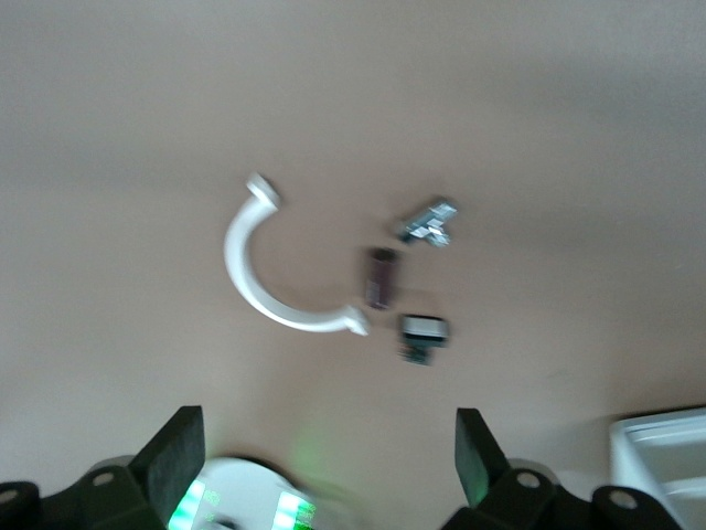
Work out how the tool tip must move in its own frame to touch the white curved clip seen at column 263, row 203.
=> left: 8.0 cm, up: 10.4 cm, forward: 25.8 cm
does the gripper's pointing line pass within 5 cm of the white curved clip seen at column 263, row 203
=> no
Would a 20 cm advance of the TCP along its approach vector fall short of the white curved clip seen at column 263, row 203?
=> yes
